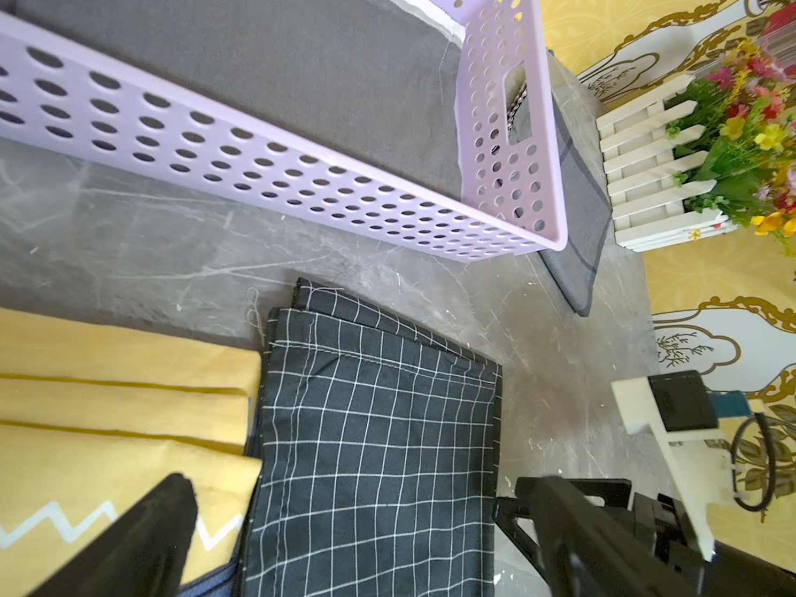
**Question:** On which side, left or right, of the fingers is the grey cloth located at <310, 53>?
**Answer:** left

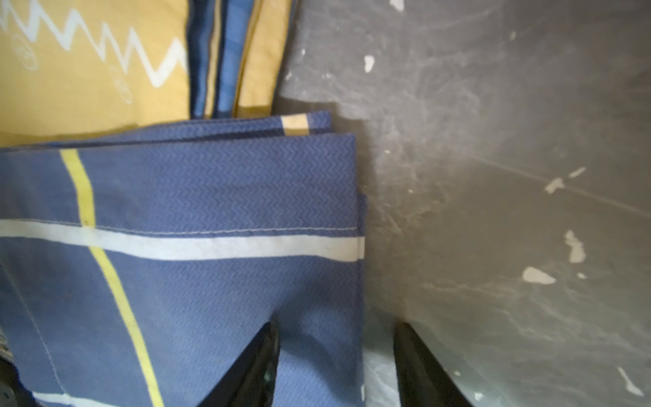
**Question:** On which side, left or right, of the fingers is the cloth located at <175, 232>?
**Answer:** left

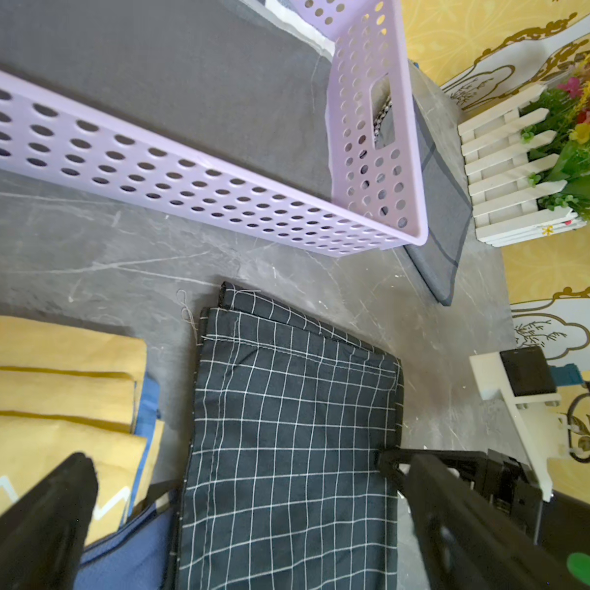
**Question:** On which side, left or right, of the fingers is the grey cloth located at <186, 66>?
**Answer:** left

